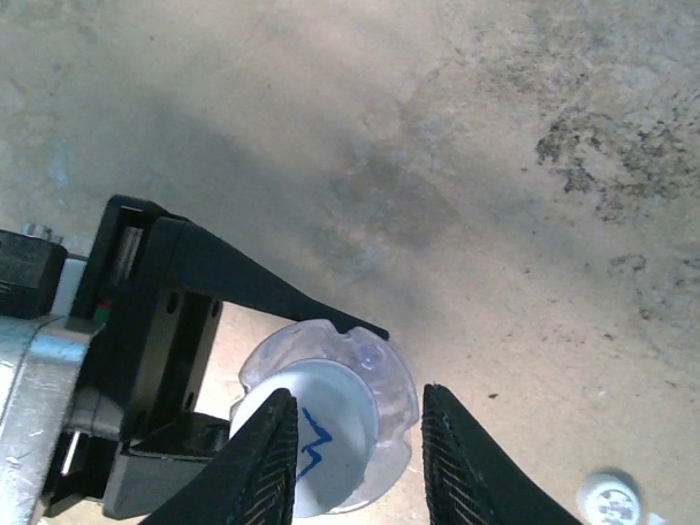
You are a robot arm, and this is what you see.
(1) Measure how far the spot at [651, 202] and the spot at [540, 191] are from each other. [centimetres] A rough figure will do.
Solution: 7 centimetres.
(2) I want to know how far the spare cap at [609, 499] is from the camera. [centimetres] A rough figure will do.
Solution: 25 centimetres.
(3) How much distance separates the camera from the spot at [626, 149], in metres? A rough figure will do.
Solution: 0.28 metres.
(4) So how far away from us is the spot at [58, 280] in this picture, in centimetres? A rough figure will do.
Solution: 10 centimetres.
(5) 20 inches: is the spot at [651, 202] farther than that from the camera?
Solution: Nope.
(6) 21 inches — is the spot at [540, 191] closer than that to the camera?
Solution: Yep.
